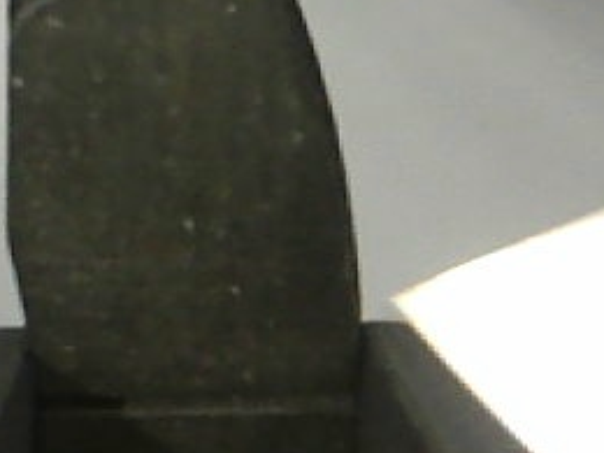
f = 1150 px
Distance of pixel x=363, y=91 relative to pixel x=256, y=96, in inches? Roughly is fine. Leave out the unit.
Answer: 72
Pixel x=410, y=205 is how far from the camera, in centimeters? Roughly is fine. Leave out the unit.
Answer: 171
